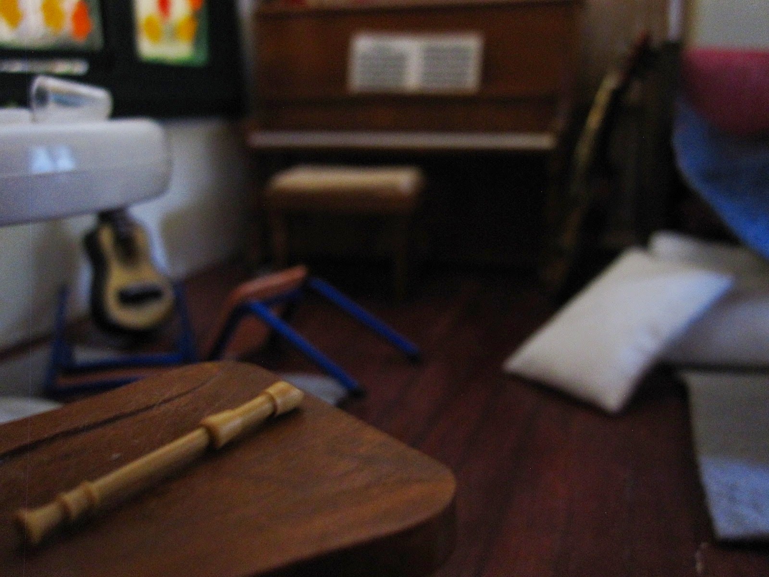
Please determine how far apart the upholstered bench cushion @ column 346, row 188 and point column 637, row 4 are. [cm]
~14 cm
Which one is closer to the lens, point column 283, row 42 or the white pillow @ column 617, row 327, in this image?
the white pillow @ column 617, row 327
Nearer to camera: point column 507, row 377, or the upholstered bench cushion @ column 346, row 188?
point column 507, row 377
